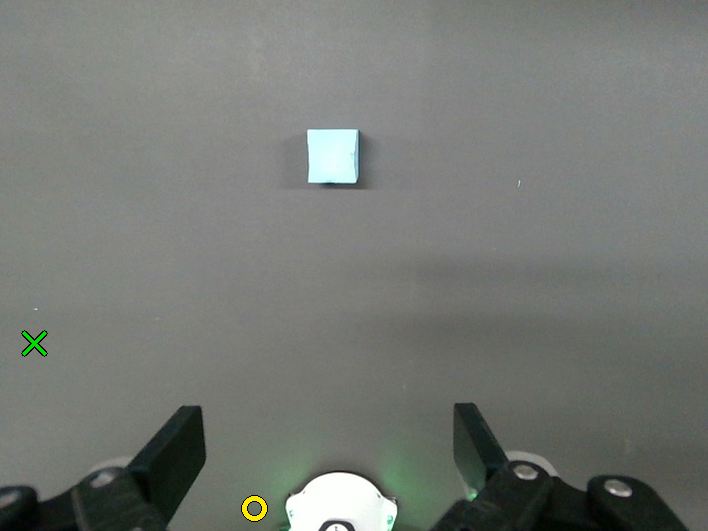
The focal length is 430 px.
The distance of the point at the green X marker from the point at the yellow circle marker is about 44 cm.
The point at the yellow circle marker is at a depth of 73 cm.
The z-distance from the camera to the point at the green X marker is 66 cm.
